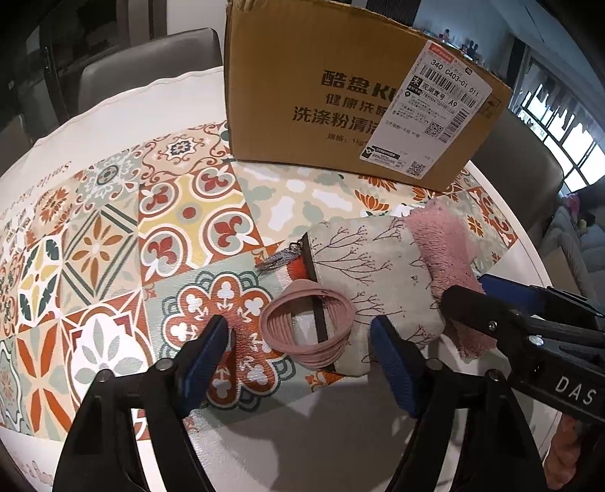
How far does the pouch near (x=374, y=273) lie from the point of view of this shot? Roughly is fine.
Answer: About 0.14 meters
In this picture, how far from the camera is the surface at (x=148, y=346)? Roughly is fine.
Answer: About 0.11 meters
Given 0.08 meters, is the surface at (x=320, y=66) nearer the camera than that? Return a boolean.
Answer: False
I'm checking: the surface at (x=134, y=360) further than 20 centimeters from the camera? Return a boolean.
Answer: False
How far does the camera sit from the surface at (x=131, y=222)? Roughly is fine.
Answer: About 0.15 meters
